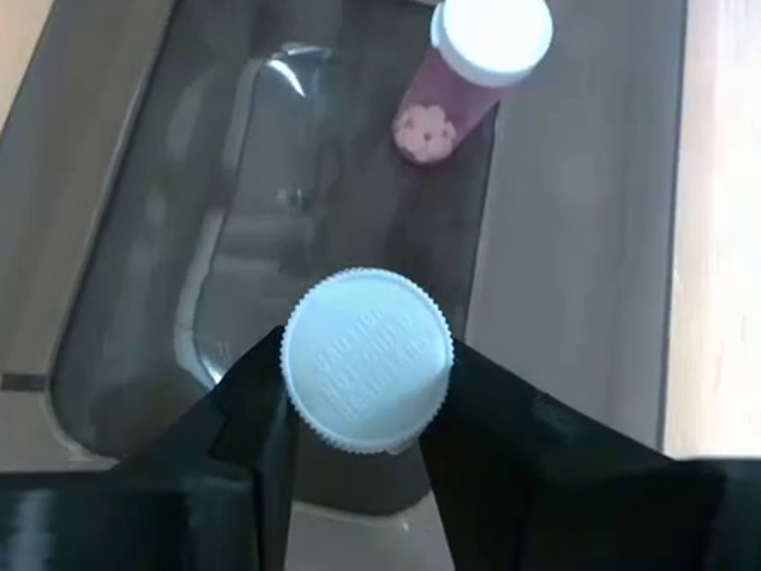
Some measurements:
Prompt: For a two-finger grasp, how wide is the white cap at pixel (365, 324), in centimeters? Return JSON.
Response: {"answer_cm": 2.6}

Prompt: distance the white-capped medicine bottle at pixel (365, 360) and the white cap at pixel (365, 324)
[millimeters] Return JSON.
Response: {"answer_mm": 6}

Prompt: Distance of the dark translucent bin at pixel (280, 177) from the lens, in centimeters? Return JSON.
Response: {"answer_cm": 18.5}

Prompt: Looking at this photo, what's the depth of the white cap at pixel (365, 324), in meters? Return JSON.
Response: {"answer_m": 0.088}

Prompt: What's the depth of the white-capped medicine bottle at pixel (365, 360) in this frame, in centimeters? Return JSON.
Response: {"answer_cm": 8.6}

